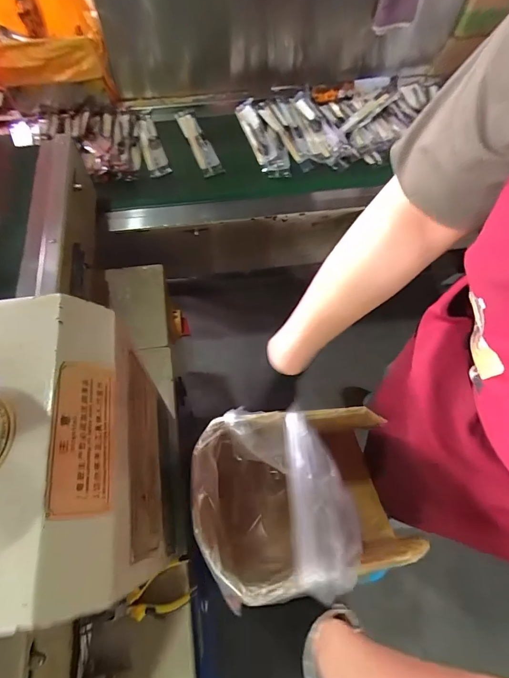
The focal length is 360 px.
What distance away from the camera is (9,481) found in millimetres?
199

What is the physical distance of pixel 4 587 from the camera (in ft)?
0.57

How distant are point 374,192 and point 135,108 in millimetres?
683

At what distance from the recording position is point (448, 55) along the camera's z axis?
109.0 centimetres

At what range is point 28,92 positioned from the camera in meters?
0.87

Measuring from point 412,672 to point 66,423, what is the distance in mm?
327

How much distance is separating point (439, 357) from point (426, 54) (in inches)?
50.62

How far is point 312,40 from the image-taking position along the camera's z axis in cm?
109.5

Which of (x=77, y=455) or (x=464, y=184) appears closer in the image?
(x=77, y=455)

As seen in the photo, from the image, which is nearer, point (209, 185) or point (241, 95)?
point (209, 185)

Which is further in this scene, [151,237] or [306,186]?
[306,186]

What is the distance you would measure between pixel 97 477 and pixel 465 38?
1.44m

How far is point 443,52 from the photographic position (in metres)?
1.09

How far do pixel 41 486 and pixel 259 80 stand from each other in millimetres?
1243

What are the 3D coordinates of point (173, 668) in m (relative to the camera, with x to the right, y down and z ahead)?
(-0.112, 0.447, 0.475)

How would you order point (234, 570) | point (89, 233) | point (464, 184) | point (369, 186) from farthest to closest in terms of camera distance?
point (369, 186)
point (89, 233)
point (234, 570)
point (464, 184)

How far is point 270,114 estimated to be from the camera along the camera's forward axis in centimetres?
97.9

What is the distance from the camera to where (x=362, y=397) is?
1.35m

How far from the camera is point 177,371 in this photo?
127.1 cm

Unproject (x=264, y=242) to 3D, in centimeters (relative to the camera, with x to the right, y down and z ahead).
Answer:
(2.0, -24.7, 92.4)

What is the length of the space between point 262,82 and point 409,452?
1.09 m

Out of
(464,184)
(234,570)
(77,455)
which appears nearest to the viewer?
(77,455)

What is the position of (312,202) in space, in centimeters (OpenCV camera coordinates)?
(13.5, -33.1, 88.2)
